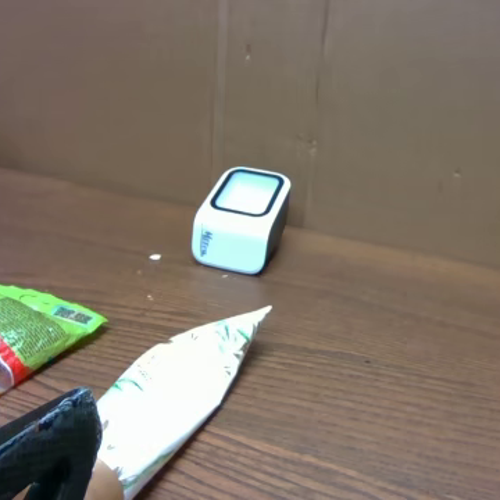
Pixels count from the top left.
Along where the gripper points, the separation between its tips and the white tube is 0.156 m.
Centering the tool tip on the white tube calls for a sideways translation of 0.098 m to the left.
